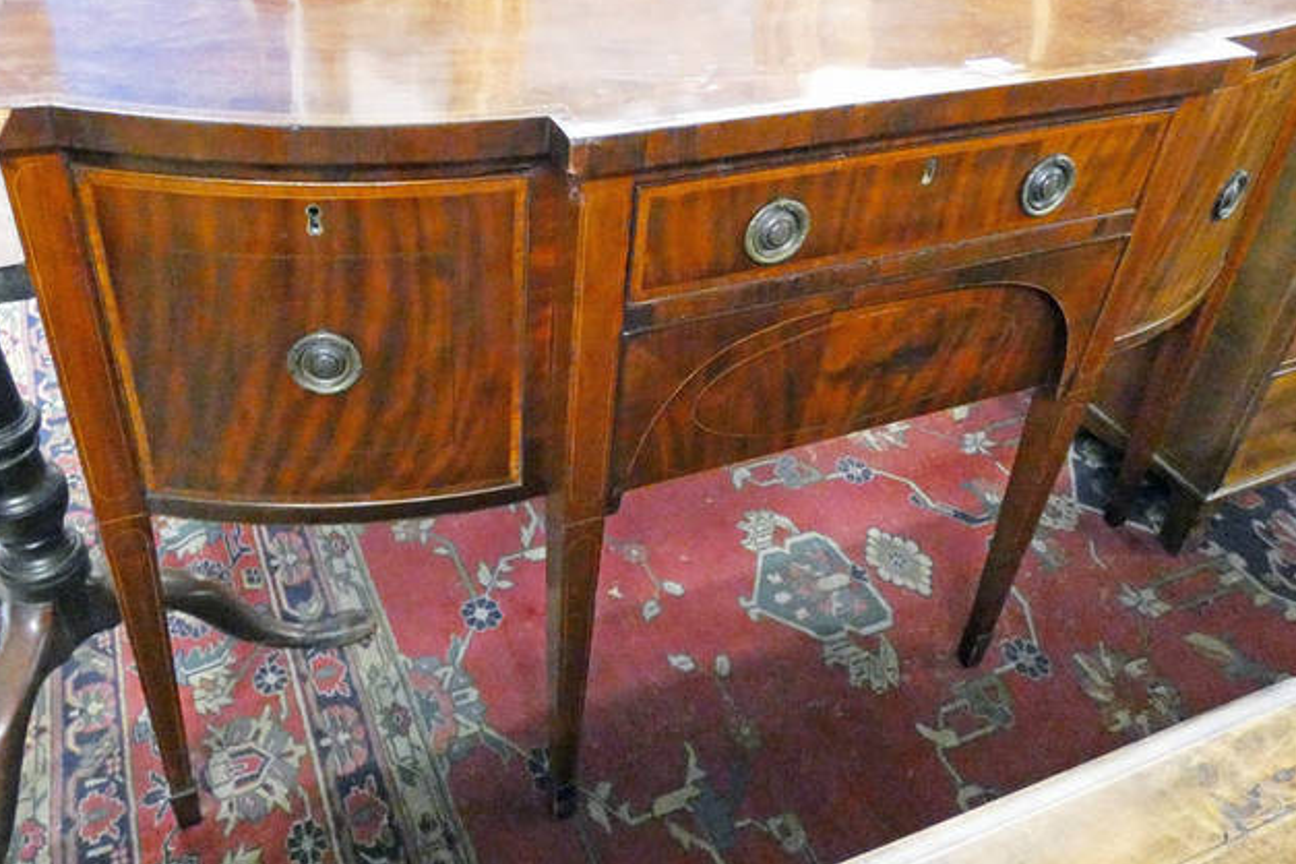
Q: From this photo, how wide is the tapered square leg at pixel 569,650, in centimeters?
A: Approximately 4.9 cm
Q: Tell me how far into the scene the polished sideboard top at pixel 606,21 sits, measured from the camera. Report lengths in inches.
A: Approximately 64.1 in
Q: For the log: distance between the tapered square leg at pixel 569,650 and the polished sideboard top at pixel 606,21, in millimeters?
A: Approximately 742 mm
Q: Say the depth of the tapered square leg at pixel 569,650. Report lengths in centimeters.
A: Approximately 179.5 cm
